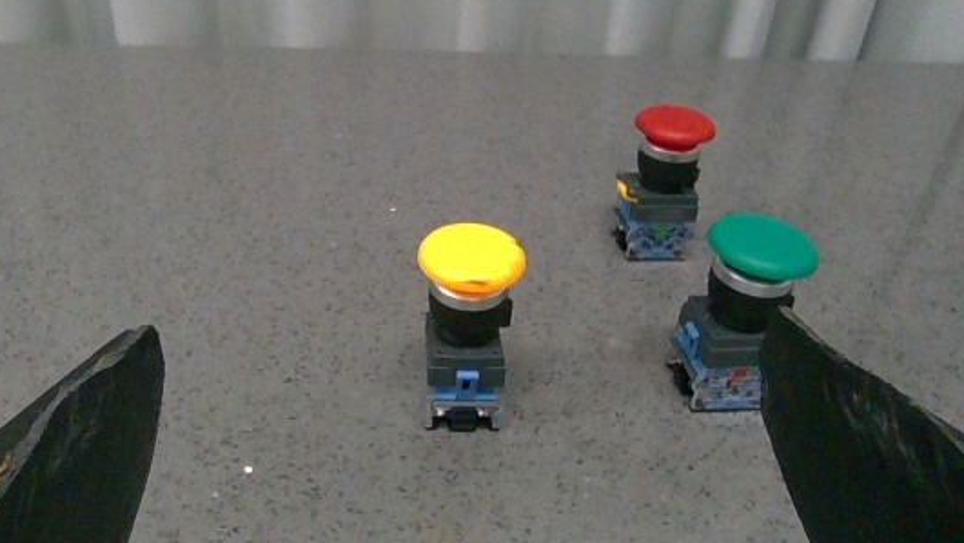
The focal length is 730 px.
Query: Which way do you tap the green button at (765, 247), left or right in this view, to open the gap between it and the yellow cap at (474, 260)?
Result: Right
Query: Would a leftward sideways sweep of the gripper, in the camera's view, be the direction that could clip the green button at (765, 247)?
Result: No
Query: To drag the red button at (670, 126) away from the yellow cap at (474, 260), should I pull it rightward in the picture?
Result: Yes
